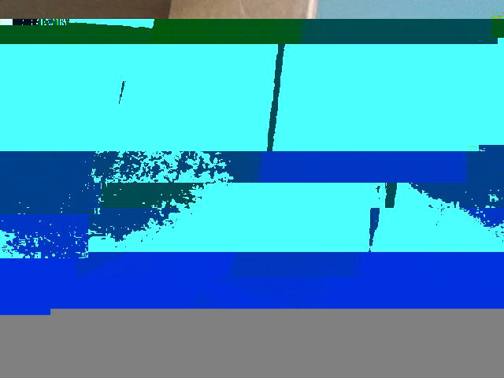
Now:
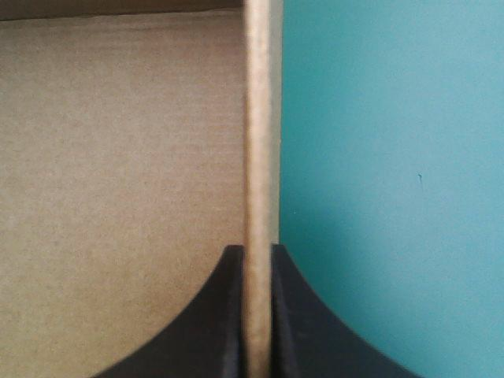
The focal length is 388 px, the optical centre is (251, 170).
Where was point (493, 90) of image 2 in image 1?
out of view
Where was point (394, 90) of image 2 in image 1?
out of view
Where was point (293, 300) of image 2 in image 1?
on the gripper
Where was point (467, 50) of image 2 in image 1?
out of view
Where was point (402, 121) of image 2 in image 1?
out of view
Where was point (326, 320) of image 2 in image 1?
on the gripper
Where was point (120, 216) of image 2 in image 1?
out of view
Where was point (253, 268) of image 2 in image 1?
moved
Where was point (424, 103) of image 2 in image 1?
out of view
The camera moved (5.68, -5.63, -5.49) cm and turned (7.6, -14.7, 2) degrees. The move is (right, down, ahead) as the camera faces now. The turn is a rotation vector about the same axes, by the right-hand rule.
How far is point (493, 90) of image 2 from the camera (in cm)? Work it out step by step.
Match in image 1: out of view, so can't triangulate
Depth ≈ 30.1 cm
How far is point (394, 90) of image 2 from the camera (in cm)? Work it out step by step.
Match in image 1: out of view, so can't triangulate
Depth ≈ 32.6 cm
